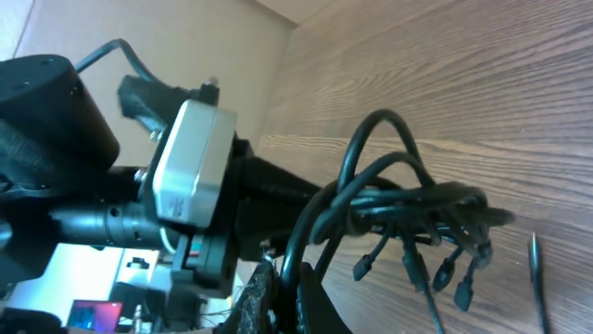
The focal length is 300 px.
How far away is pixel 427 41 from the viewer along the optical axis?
45.9 centimetres

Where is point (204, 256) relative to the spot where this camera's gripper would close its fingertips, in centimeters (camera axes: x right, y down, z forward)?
(-4.6, 1.2, 6.1)

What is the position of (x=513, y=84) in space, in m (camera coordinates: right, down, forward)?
(0.242, -0.089, 0.328)

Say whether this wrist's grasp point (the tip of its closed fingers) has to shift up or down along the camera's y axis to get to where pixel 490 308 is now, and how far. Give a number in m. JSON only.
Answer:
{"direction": "down", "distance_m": 0.105}

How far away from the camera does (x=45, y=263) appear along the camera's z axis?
7.69 inches

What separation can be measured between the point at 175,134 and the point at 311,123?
2.025 feet

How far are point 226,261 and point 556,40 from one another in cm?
37.9

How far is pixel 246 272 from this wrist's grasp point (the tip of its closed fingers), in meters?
0.677

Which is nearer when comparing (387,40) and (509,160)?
(509,160)

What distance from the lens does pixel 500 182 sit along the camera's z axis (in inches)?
12.35

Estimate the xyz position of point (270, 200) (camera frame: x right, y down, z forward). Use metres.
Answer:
(-0.014, 0.021, 0.177)

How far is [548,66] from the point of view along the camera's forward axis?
30.2 centimetres

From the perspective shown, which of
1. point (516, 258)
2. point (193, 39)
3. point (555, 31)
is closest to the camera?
point (516, 258)

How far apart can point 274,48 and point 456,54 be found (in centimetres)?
72.5

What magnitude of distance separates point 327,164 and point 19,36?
2.742 ft

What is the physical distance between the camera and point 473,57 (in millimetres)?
381

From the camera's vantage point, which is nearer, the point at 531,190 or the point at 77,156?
the point at 77,156

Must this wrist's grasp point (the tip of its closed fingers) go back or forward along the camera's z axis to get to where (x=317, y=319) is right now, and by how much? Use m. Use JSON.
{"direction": "back", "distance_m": 0.035}

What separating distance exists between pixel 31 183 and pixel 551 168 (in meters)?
0.398

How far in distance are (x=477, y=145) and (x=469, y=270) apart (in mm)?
142

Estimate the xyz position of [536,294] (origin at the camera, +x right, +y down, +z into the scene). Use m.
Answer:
(0.214, 0.114, 0.262)

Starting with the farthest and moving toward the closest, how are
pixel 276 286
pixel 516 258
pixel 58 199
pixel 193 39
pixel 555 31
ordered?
pixel 193 39, pixel 555 31, pixel 516 258, pixel 58 199, pixel 276 286

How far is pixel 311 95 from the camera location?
76.2 centimetres

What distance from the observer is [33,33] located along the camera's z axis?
78.0 centimetres

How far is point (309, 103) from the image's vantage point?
2.493 ft

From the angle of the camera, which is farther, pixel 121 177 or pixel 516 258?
pixel 516 258

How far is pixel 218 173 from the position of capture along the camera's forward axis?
0.114 m
